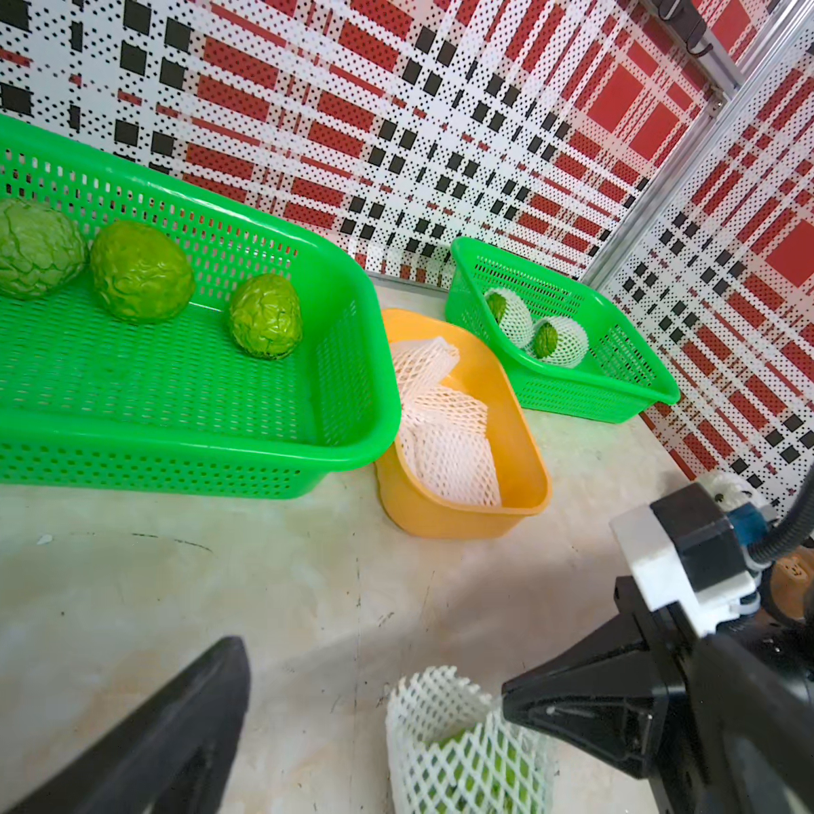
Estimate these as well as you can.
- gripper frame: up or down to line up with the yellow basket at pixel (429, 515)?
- down
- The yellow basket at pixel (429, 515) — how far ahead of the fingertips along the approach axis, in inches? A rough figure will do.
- 9 inches
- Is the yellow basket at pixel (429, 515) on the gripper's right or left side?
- left
